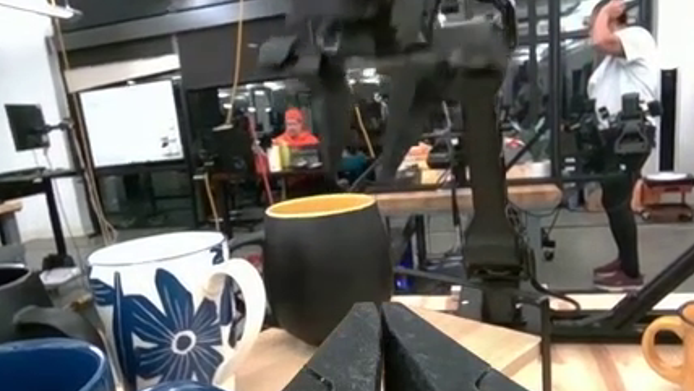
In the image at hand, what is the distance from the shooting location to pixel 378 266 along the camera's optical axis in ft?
1.39

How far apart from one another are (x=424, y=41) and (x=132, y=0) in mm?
5341

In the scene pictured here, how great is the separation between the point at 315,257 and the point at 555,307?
1.596 feet

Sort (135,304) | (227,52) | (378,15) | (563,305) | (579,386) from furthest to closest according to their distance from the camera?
(227,52), (563,305), (579,386), (378,15), (135,304)

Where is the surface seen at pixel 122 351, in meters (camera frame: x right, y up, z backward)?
(-0.117, -0.081, -0.263)

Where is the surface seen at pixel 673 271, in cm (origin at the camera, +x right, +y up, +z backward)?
(41.6, -9.8, -67.3)

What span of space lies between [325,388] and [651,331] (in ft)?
2.06

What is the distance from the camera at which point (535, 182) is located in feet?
7.17

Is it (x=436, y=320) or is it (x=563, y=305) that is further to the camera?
(x=563, y=305)

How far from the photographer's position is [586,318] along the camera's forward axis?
0.72 meters

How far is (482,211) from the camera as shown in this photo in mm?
664

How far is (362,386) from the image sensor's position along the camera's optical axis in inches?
2.65

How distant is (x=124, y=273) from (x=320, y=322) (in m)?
0.19

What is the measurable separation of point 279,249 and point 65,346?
22.4cm

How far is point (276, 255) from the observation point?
0.42 metres

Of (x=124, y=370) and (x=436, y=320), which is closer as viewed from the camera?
(x=124, y=370)

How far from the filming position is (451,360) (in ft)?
0.25

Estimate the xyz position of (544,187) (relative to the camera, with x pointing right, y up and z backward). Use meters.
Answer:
(0.797, 0.029, -2.162)

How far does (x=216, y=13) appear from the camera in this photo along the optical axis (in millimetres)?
4928

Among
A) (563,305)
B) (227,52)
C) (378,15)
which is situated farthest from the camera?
(227,52)

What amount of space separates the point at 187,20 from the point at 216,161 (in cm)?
145.3

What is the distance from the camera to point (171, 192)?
5015mm
